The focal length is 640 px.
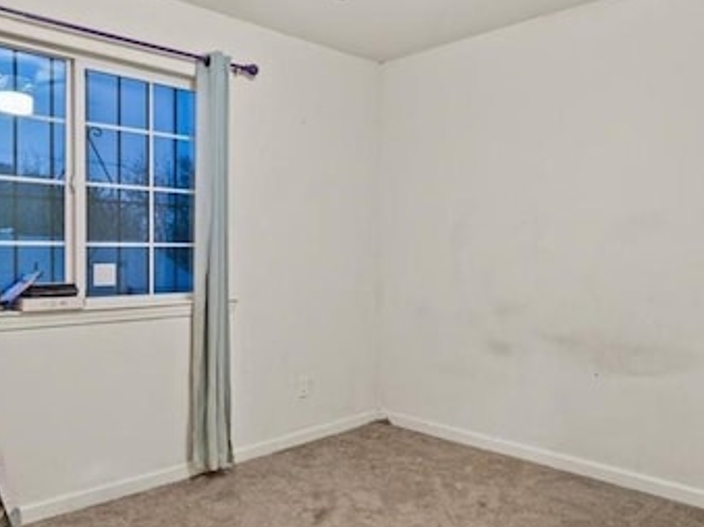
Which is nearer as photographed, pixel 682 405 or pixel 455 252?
pixel 682 405

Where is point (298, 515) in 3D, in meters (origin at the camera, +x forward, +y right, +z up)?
(2.76, -0.23, -1.07)

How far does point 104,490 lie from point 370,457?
1335 millimetres

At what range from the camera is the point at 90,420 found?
294 centimetres

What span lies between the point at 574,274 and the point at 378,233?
138cm

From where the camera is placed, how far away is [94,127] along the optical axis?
119 inches

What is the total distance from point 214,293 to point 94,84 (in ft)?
3.71

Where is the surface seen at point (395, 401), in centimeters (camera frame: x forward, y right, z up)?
(413, 28, -88)

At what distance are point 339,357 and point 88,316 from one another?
62.2 inches

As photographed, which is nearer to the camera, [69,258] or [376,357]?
[69,258]

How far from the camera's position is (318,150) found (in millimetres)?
3834

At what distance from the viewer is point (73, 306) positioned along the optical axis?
286 centimetres

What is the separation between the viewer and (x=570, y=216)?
326 centimetres

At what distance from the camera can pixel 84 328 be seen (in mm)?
2910

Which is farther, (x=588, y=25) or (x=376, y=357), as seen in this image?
(x=376, y=357)

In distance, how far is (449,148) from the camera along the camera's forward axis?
3.79 metres

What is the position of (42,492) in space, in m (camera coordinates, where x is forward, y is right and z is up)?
(2.78, -1.31, -0.97)

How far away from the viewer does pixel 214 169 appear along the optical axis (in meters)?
3.21

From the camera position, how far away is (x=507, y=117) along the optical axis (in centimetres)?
351

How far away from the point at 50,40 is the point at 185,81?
0.68m

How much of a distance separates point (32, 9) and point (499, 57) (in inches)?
90.8

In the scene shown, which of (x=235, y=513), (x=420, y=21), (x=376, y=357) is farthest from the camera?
(x=376, y=357)

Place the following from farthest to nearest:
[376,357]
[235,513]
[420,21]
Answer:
1. [376,357]
2. [420,21]
3. [235,513]
